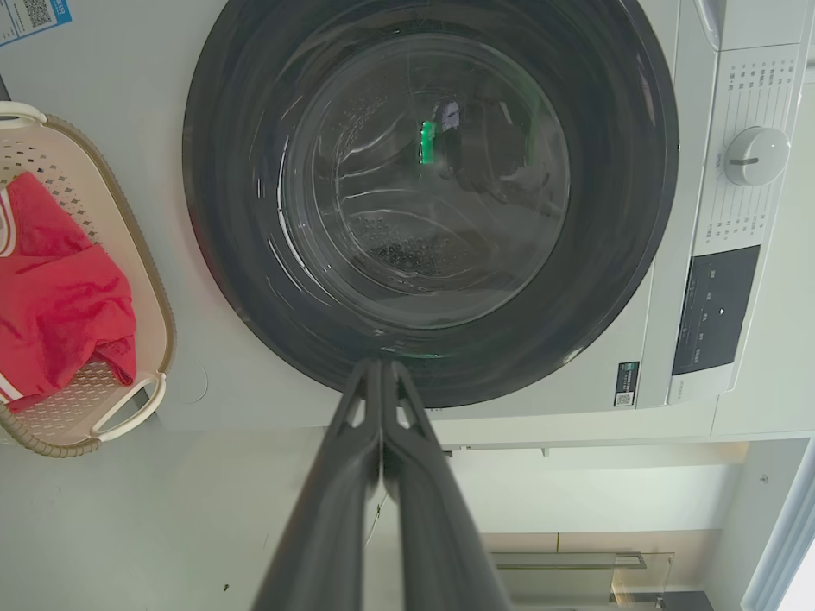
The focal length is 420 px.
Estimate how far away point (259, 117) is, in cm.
40.7
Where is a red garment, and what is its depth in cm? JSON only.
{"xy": [31, 287], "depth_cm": 38.2}
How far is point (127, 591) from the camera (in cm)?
56.6
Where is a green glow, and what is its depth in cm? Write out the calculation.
Position in the image: (426, 126)
Endpoints: (425, 164), (428, 121)
Apparent span = √((428 − 425)² + (164 − 121)²) = 43 px
Physical span ≈ 4.3 cm
Distance = focal length × physical span / apparent span = 420 × 4.3 / 43 = 42.0 cm
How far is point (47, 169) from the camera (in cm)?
39.5
